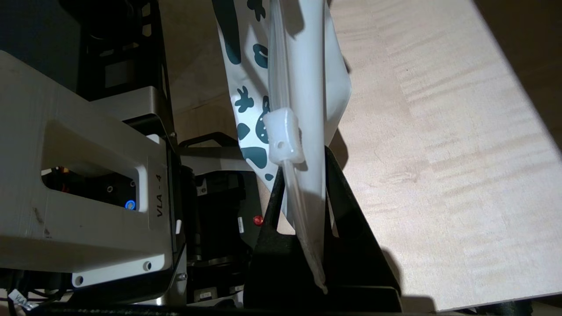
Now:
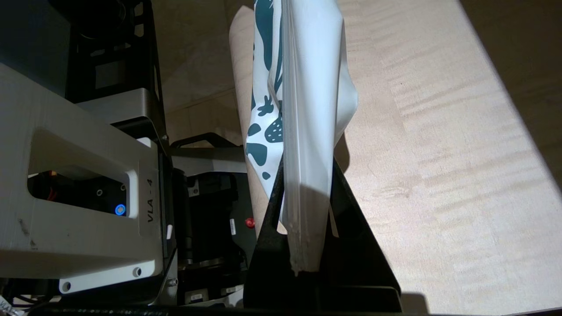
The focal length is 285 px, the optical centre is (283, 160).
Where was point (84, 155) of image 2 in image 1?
[94, 149]
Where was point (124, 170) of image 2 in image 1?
[134, 166]
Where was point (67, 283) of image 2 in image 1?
[80, 277]
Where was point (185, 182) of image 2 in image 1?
[193, 180]
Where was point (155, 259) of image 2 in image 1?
[164, 253]
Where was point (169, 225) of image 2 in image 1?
[178, 220]
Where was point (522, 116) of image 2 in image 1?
[531, 99]
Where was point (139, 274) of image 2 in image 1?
[149, 268]
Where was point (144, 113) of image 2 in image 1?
[152, 110]
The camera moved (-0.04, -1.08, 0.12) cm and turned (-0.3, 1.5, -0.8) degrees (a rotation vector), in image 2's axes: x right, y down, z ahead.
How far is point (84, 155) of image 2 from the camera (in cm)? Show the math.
In image 1: (94, 149)
Lens distortion: small
Corrected for the turn = (94, 149) rotated by (0.3, -1.5, 0.8) degrees = (83, 145)
Parallax in y = 145 - 155 = -10 px
Pixels from centre = 145 - 160 = -15 px
Depth = (focal length * move down - pixels from centre * move ahead) / parallax = (285 * (-1.08) - (-15) * 0.12) / (-10) = (-307.8 - (-1.8)) / (-10) = -306 / (-10) = 30.6 cm
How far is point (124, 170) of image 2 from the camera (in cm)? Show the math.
In image 1: (134, 166)
Lens distortion: small
Corrected for the turn = (134, 166) rotated by (0.3, -1.5, 0.8) degrees = (124, 162)
Parallax in y = 162 - 170 = -8 px, too small to triangulate
Depth: about 36.0 cm
